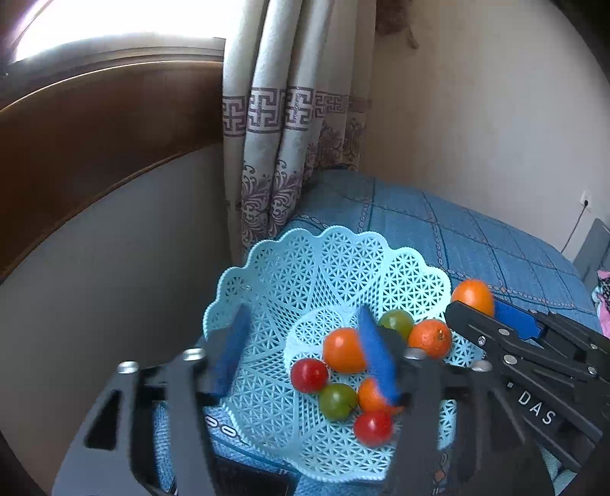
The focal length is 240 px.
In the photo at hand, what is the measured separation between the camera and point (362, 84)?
1.848ft

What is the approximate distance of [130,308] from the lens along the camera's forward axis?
203mm

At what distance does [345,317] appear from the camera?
21.7cm

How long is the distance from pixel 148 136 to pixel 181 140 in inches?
1.88

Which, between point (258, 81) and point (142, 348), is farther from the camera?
point (142, 348)

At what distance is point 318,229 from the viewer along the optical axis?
298 mm

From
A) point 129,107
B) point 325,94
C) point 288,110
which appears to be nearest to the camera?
point 129,107

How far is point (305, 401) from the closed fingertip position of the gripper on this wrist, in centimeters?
8.5

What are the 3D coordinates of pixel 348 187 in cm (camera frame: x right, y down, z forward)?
(8.7, -12.0, 43.5)

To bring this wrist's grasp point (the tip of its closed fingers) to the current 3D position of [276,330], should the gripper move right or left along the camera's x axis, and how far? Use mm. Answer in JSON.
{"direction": "left", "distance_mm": 22}

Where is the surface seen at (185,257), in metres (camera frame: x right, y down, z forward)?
(-0.151, 0.009, 0.276)

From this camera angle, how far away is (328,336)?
170mm

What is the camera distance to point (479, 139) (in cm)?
79.6

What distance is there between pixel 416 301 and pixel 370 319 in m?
0.13

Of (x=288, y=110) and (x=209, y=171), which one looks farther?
(x=209, y=171)

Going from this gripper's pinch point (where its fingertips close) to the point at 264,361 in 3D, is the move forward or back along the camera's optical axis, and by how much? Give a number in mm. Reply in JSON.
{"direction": "forward", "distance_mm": 36}

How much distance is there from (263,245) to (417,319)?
0.16m

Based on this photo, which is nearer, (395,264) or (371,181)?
(395,264)

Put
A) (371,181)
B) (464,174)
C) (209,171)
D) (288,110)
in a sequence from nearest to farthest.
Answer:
(288,110)
(209,171)
(371,181)
(464,174)

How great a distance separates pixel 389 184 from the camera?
50.3 centimetres

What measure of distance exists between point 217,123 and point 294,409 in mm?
321

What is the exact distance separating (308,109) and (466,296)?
0.22m

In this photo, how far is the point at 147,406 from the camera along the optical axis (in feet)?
0.18

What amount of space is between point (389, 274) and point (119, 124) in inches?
11.82

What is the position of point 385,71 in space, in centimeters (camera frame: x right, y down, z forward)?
(37.4, -81.2, 78.9)

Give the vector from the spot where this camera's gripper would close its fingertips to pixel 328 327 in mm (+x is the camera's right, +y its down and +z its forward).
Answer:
(23, 35, 76)

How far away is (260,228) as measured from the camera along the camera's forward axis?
0.29 m
